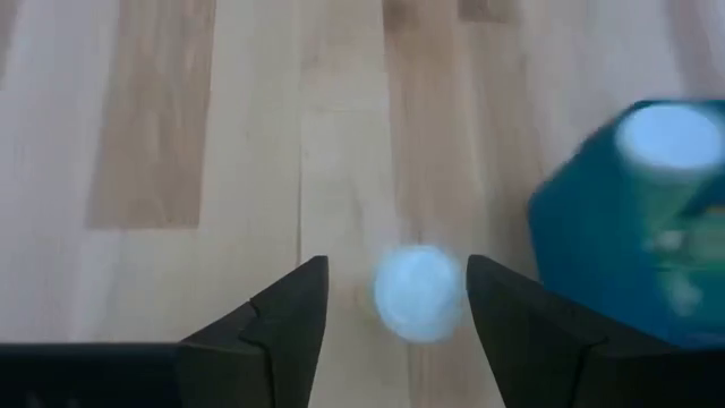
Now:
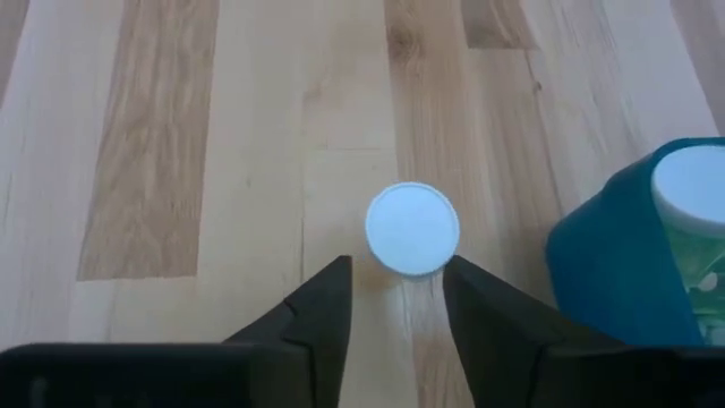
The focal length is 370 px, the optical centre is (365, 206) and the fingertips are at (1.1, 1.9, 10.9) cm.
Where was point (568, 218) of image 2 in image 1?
[547, 176]
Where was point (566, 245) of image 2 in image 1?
[545, 201]
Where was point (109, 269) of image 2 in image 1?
[115, 218]
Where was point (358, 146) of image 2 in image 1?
[353, 109]
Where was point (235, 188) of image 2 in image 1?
[235, 145]
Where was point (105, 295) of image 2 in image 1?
[111, 244]
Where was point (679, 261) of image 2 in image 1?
[647, 214]
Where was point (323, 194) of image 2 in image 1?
[320, 152]
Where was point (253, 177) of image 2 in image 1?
[253, 135]
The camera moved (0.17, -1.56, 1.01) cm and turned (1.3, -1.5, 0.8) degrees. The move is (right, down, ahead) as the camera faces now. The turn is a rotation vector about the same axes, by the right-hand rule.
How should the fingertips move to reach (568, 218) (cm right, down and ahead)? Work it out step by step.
Match in image 1: (547, 176)
Lens distortion: small
Without the rotation = (547, 176) rotated by (-1.3, 1.5, -0.8) degrees = (558, 181)
Parallax in y = 181 - 218 = -37 px
Pixels from centre = 181 - 206 = -25 px
Depth = (focal length * move down - pixels from centre * move ahead) / parallax = (370 * (-1.56) - (-25) * 1.01) / (-37) = (-577.2 - (-25.25)) / (-37) = -551.95 / (-37) = 14.9 cm
Right of the camera = (x - centre x) * depth / focal length = (568 - 365) * 14.9 / 370 = 8.2 cm
Down from the camera = (y - centre y) * depth / focal length = (218 - 206) * 14.9 / 370 = 0.5 cm
From the fingertips = (right, down, depth) - fingertips = (8.2, 0.5, 14.9) - (1.1, 1.9, 10.9) = (7.1, -1.4, 4.0) cm
Between the fingers? no
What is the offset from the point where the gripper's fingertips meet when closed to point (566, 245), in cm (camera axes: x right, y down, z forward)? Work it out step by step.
Match in image 1: (545, 201)
Lens distortion: small
Without the rotation = (545, 201) rotated by (-1.3, 1.5, -0.8) degrees = (557, 207)
Parallax in y = 207 - 245 = -38 px
Pixels from centre = 207 - 206 = 1 px
Depth = (focal length * move down - pixels from centre * move ahead) / parallax = (370 * (-1.56) - 1 * 1.01) / (-38) = (-577.2 - 1.01) / (-38) = -578.21 / (-38) = 15.2 cm
Right of the camera = (x - centre x) * depth / focal length = (566 - 365) * 15.2 / 370 = 8.3 cm
Down from the camera = (y - centre y) * depth / focal length = (245 - 206) * 15.2 / 370 = 1.6 cm
From the fingertips = (right, down, depth) - fingertips = (8.3, 1.6, 15.2) - (1.1, 1.9, 10.9) = (7.2, -0.3, 4.3) cm
Between the fingers? no
